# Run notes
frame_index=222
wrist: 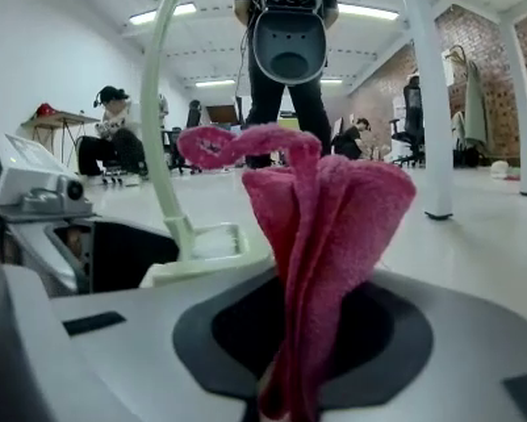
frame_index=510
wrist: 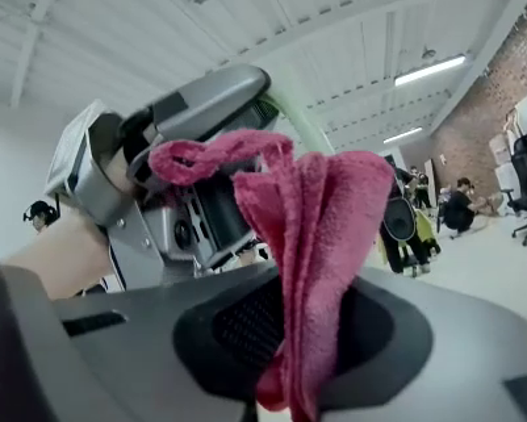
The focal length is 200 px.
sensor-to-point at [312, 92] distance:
2.7 meters.
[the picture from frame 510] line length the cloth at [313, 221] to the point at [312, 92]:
3.3 meters.
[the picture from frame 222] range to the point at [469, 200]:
0.4 meters.
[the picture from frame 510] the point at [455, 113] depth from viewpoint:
2.8 meters.
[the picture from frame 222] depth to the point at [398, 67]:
2.7 meters.
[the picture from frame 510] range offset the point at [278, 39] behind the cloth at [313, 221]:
1.5 meters.
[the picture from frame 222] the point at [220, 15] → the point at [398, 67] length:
3.7 meters.
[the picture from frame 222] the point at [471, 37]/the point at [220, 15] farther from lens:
The point at [220, 15].
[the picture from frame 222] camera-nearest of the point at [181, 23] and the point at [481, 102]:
The point at [481, 102].
